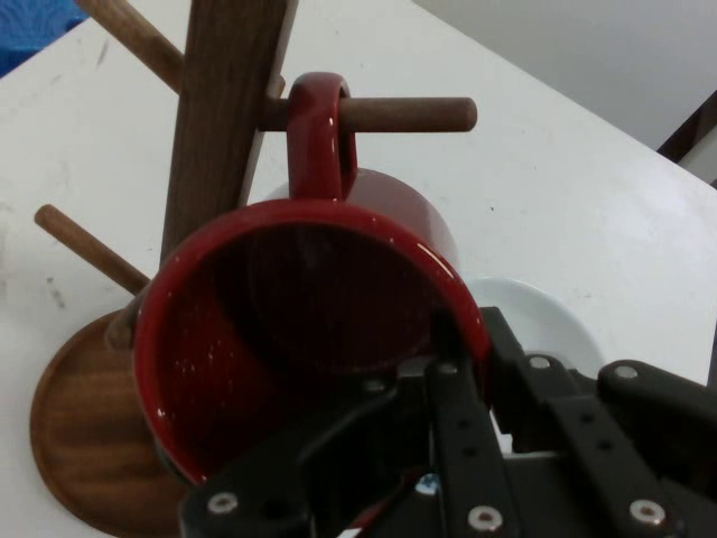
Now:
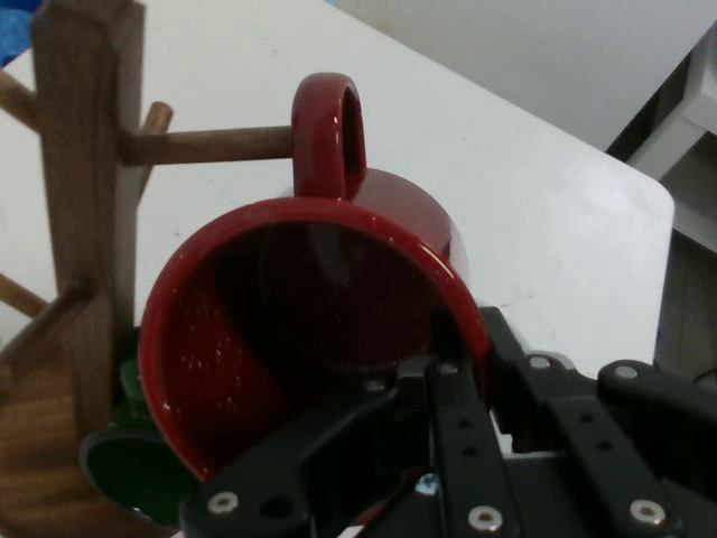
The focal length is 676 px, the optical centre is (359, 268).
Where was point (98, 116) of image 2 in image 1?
[250, 72]
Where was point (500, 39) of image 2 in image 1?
[546, 35]
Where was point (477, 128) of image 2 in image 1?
[534, 122]
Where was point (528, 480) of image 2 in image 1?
on the gripper
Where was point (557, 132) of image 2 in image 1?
[613, 131]
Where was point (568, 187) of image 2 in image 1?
[624, 187]
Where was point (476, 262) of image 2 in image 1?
[533, 258]
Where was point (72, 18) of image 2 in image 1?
out of view
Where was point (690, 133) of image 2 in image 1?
out of view
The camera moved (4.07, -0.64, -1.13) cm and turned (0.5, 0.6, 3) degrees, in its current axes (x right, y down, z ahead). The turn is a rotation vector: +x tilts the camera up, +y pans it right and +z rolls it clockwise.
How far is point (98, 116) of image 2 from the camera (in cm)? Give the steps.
In image 1: (250, 72)
Lens distortion: small
With the camera's turn undone = (250, 72) rotated by (-0.5, -0.6, -3) degrees = (233, 84)
Parallax in x = 233 - 98 = 135 px
Pixels from centre = 233 - 359 = -126 px
Depth = (focal length * move right - pixels from centre * move ahead) / parallax = (676 * 4.07 - (-126) * (-1.13)) / 135 = (2751.32 - 142.38) / 135 = 2608.94 / 135 = 19.3 cm
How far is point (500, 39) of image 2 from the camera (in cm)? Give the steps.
In image 1: (546, 35)
Lens distortion: small
With the camera's turn undone = (546, 35) rotated by (-0.5, -0.6, -3) degrees = (526, 33)
Parallax in x = 526 - 500 = 26 px
Pixels from centre = 526 - 359 = 167 px
Depth = (focal length * move right - pixels from centre * move ahead) / parallax = (676 * 4.07 - 167 * (-1.13)) / 26 = (2751.32 - (-188.71)) / 26 = 2940.03 / 26 = 113.1 cm
